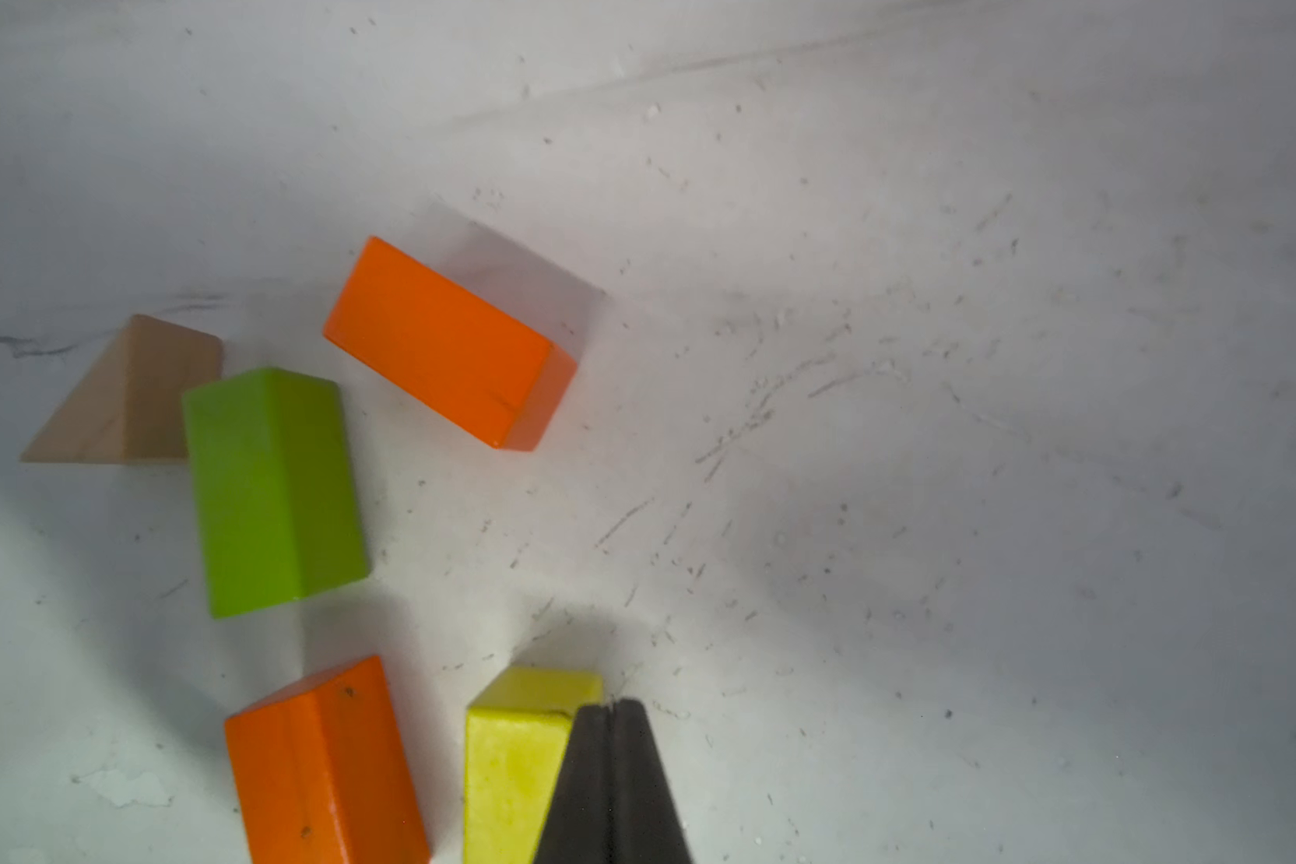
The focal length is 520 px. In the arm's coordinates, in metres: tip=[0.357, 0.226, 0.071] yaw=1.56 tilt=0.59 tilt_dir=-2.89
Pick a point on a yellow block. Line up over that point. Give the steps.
Yellow block: pixel (513, 770)
Going straight down, the gripper lands at: (641, 645)
Offset right in the picture ≈ -0.027 m
Offset up in the picture ≈ -0.021 m
Picture right, in the arm's axes = (cos(yaw), sin(yaw)) = (cos(1.56), sin(1.56)) = (0.011, 1.000)
Picture up, in the arm's axes = (-sin(yaw), cos(yaw)) = (-1.000, 0.011)
Move = offset right · picture right + offset up · picture up = -0.027 · (0.011, 1.000) + (-0.021) · (-1.000, 0.011) = (0.021, -0.027) m
Goal = tip + move = (0.357, 0.226) + (0.021, -0.027) = (0.378, 0.199) m
Distance to move = √(0.021² + (-0.027)²) = 0.034 m
Lined up before moving (within 0.02 m)? 0.034 ≥ 0.02, so no
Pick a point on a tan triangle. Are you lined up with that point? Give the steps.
Tan triangle: pixel (126, 397)
Going straight down, the gripper lands at: (641, 645)
Offset right in the picture ≈ -0.149 m
Offset up in the picture ≈ 0.065 m
Picture right, in the arm's axes = (cos(yaw), sin(yaw)) = (cos(1.56), sin(1.56)) = (0.011, 1.000)
Picture up, in the arm's axes = (-sin(yaw), cos(yaw)) = (-1.000, 0.011)
Move = offset right · picture right + offset up · picture up = -0.149 · (0.011, 1.000) + 0.065 · (-1.000, 0.011) = (-0.067, -0.148) m
Goal = tip + move = (0.357, 0.226) + (-0.067, -0.148) = (0.290, 0.078) m
Distance to move = √((-0.067)² + (-0.148)²) = 0.162 m
Lined up (within 0.02 m)? 0.162 ≥ 0.02, so no
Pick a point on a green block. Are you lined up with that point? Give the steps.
Green block: pixel (271, 488)
Going straight down, the gripper lands at: (641, 645)
Offset right in the picture ≈ -0.096 m
Offset up in the picture ≈ 0.041 m
Picture right, in the arm's axes = (cos(yaw), sin(yaw)) = (cos(1.56), sin(1.56)) = (0.011, 1.000)
Picture up, in the arm's axes = (-sin(yaw), cos(yaw)) = (-1.000, 0.011)
Move = offset right · picture right + offset up · picture up = -0.096 · (0.011, 1.000) + 0.041 · (-1.000, 0.011) = (-0.042, -0.096) m
Goal = tip + move = (0.357, 0.226) + (-0.042, -0.096) = (0.315, 0.130) m
Distance to move = √((-0.042)² + (-0.096)²) = 0.105 m
Lined up (within 0.02 m)? 0.105 ≥ 0.02, so no
